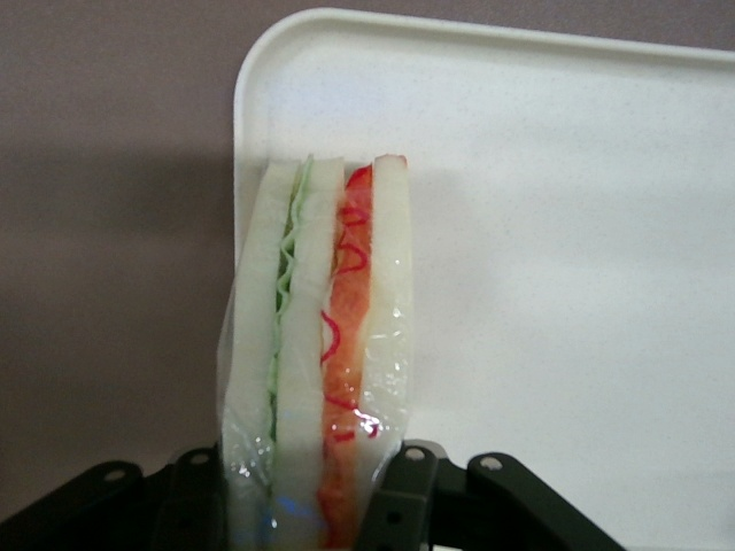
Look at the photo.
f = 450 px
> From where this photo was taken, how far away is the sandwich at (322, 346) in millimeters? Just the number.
105
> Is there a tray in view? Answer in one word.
Yes
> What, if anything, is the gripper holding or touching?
The gripper is holding a sandwich in clear plastic wrap.
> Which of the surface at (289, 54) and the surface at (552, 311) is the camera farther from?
surface at (552, 311)
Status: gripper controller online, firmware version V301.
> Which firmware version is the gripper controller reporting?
The gripper controller is reporting firmware version V301.
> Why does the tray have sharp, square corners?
It doesn't; the tray corner in view is rounded.
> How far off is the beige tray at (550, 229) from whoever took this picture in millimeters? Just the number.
193
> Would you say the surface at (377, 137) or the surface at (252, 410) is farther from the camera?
surface at (377, 137)
